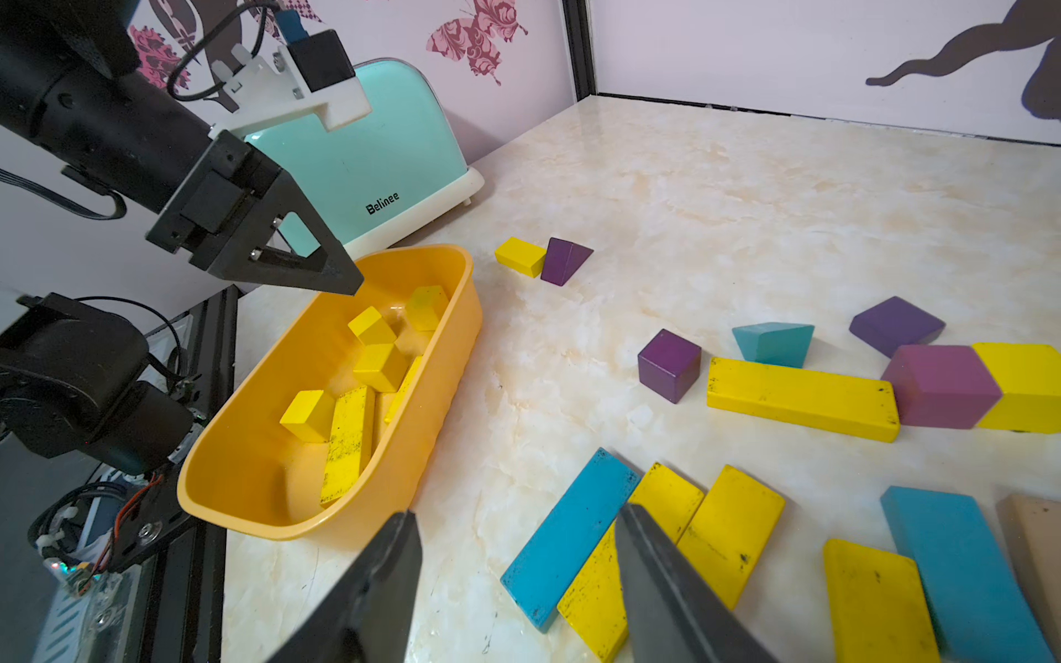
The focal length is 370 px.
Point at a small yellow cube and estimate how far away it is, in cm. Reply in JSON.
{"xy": [307, 417], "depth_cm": 29.6}
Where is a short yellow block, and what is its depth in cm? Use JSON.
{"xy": [882, 625], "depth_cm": 14.9}
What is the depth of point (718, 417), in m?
0.24
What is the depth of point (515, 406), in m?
0.29
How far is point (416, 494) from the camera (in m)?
0.26
